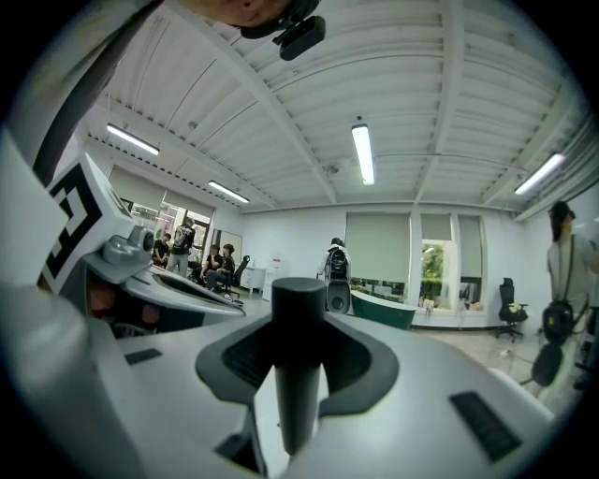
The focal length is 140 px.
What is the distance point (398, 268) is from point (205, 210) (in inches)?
232.28

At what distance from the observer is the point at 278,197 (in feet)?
13.109

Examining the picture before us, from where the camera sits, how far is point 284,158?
2.357m

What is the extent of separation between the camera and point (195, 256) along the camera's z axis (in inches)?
159.09

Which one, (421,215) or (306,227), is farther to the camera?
(306,227)

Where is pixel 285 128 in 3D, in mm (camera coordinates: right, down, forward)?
(-189, -1436, 1507)

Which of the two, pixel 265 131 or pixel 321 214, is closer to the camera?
pixel 265 131

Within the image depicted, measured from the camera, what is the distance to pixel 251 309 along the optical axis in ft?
8.553

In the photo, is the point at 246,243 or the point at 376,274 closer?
the point at 376,274

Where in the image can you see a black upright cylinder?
(298, 374)

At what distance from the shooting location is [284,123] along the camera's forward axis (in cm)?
143.0

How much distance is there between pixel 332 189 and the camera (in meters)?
3.060

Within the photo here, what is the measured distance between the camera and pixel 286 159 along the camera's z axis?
237.4cm

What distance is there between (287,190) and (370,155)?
2316 mm

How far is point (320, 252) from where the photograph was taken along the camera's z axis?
3.590 metres

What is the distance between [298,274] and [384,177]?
3.047m

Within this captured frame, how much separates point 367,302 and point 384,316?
38.0 cm

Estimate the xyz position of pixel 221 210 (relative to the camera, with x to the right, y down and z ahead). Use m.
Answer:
(-2.798, -1.114, 4.530)
